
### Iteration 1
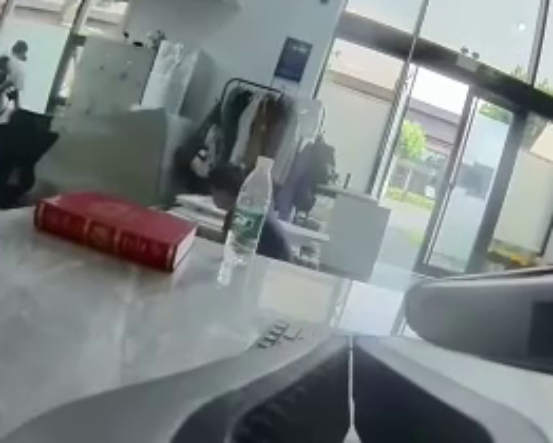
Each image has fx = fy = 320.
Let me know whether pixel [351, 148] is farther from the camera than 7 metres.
No.
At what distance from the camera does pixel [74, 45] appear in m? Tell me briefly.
3.08 metres.

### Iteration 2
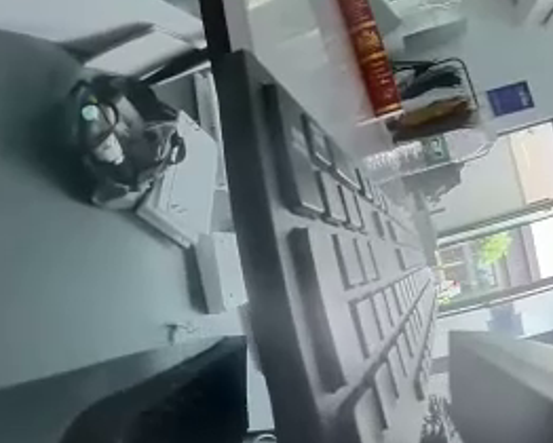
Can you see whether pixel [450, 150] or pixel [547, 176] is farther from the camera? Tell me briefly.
Farther: pixel [547, 176]
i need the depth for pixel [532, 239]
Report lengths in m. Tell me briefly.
About 2.63 metres.
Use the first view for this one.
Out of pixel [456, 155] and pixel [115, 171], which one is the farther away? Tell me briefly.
It's pixel [456, 155].
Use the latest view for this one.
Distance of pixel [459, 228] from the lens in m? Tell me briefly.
2.92 metres from the camera.
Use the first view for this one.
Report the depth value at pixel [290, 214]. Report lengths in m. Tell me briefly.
Estimated at 2.85 metres.
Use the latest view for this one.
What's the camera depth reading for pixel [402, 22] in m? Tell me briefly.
Roughly 2.23 metres.
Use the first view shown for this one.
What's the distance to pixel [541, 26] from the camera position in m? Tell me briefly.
It's about 2.57 metres away.
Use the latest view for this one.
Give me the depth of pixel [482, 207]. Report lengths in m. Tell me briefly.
The depth is 2.79 metres.
